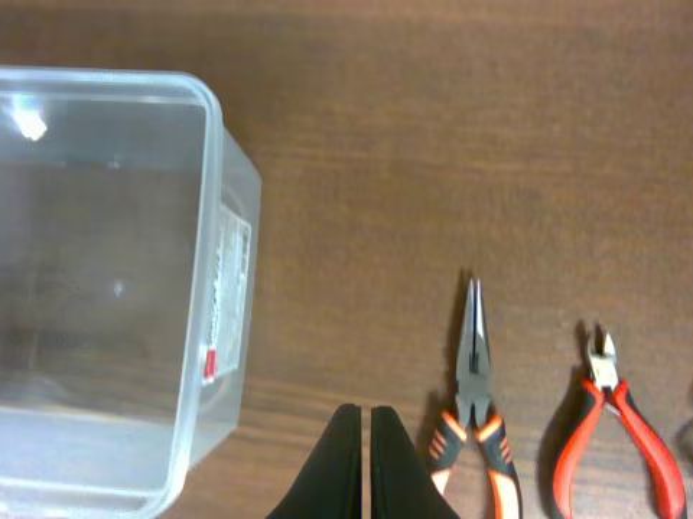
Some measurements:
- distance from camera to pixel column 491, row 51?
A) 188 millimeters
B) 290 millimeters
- B) 290 millimeters
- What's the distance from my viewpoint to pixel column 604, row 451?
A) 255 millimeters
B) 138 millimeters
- A) 255 millimeters
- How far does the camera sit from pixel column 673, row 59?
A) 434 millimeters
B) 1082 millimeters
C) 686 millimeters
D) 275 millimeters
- D) 275 millimeters
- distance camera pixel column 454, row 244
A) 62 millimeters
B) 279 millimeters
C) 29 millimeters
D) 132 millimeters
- B) 279 millimeters
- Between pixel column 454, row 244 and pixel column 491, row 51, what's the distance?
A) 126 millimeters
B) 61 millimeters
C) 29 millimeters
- A) 126 millimeters
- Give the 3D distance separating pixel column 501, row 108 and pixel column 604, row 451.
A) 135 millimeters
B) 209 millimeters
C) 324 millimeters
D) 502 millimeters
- B) 209 millimeters
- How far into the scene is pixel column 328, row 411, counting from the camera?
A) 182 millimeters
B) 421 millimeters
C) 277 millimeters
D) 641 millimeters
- C) 277 millimeters
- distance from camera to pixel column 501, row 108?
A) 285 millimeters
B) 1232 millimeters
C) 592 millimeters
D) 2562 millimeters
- A) 285 millimeters
